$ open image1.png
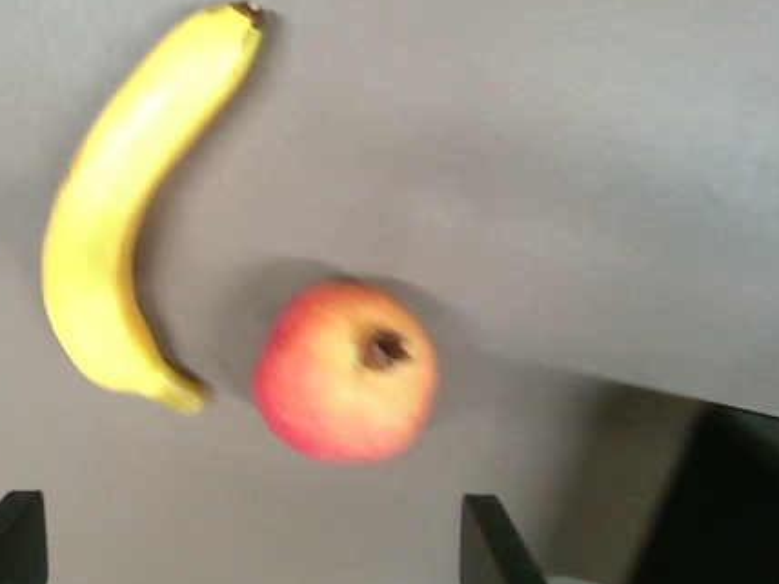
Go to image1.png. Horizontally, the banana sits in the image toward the left.
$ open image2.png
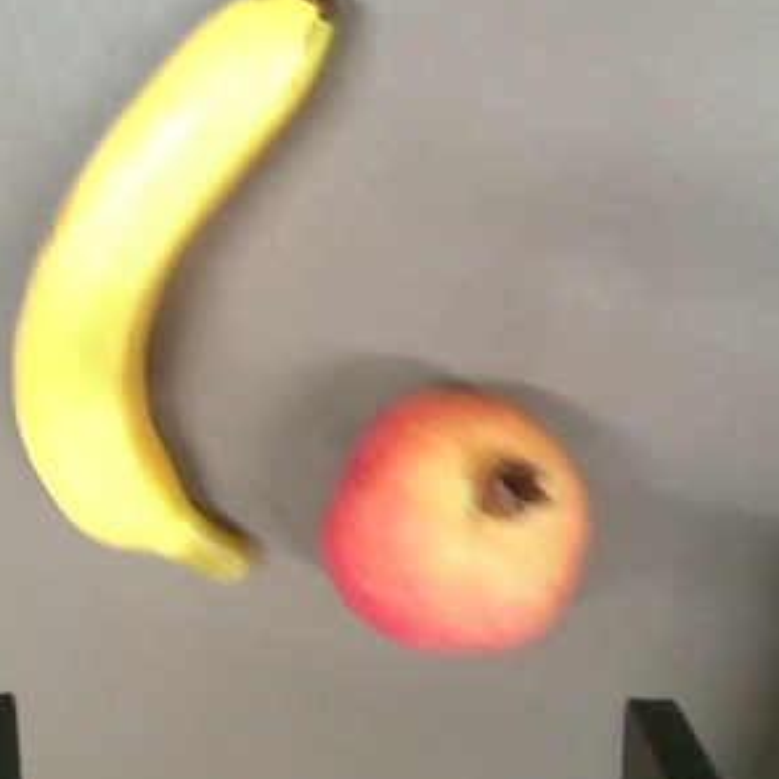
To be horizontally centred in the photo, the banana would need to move right.
